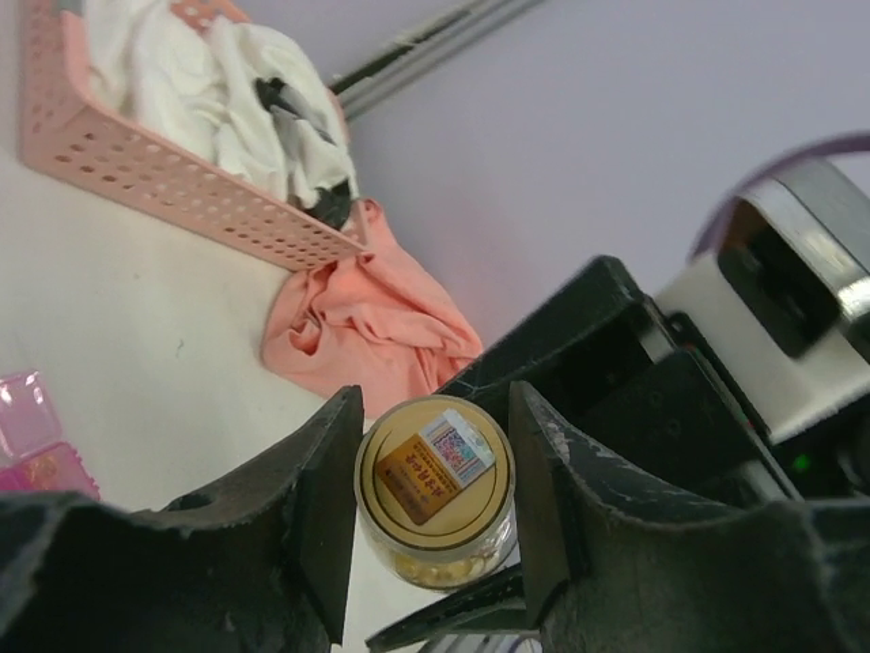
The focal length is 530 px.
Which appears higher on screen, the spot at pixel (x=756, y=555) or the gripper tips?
In the camera image, the gripper tips appear higher than the spot at pixel (x=756, y=555).
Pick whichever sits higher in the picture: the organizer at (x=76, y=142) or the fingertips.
In the picture, the organizer at (x=76, y=142) appears higher than the fingertips.
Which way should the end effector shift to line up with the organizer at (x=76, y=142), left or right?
Left, that's it.
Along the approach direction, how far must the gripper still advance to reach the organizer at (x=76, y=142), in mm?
Still 217 mm.
